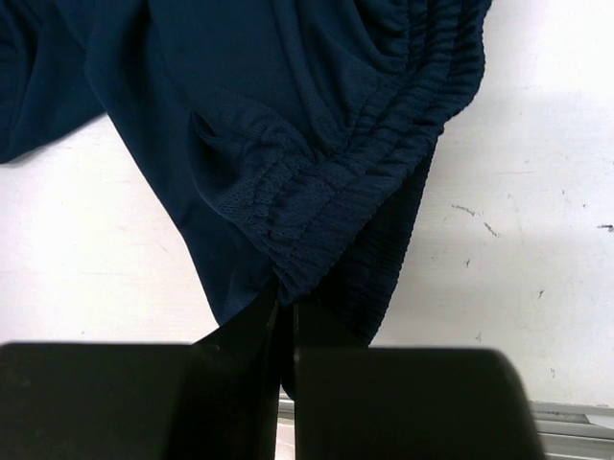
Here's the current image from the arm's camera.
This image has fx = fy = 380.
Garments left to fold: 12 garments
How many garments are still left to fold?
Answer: There are 12 garments left to fold.
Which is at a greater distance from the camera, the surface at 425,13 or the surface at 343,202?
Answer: The surface at 425,13.
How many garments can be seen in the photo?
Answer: One
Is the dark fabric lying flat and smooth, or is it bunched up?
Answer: Bunched up
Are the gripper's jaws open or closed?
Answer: The gripper is closed, with its jaws pinched together on the fabric.
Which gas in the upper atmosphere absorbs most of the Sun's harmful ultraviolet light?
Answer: Ozone
